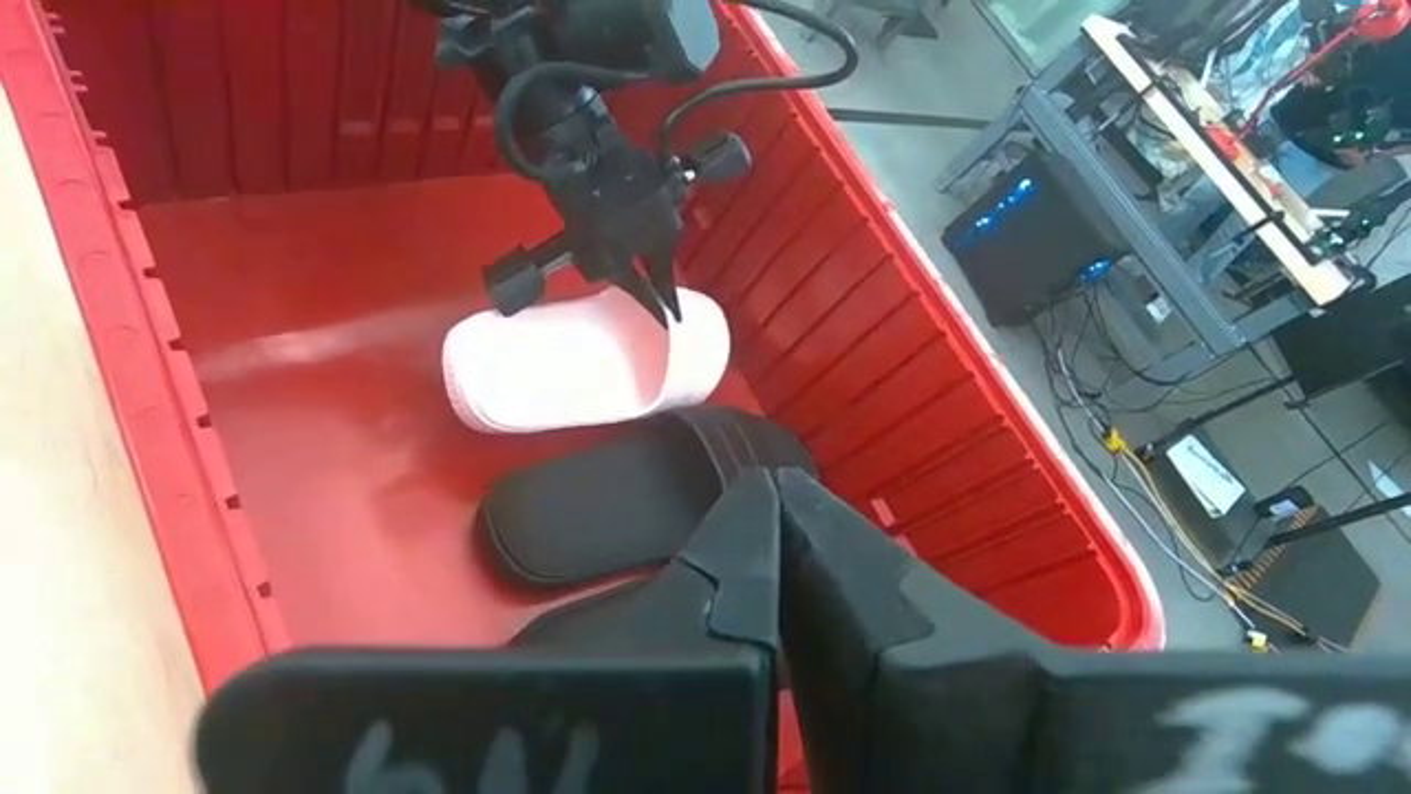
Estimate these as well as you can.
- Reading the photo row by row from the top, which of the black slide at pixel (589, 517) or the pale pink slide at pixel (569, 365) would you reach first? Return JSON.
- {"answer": "the pale pink slide"}
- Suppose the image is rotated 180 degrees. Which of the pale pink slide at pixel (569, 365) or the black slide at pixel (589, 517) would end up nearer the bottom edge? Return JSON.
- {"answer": "the pale pink slide"}
